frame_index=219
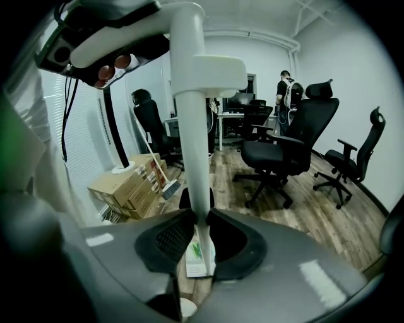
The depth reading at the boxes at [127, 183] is 0.61 m.
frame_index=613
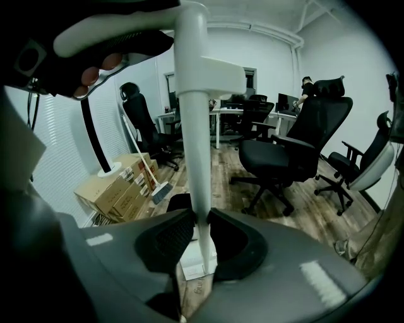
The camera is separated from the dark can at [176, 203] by 0.59 m.
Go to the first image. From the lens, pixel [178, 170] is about 1.45 m away.
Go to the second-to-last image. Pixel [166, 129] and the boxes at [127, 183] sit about 1.72 m from each other.
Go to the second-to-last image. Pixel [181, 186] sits 1.12 m from the camera.
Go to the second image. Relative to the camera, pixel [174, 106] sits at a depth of 2.04 m.
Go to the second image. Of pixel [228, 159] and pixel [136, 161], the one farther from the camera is pixel [228, 159].
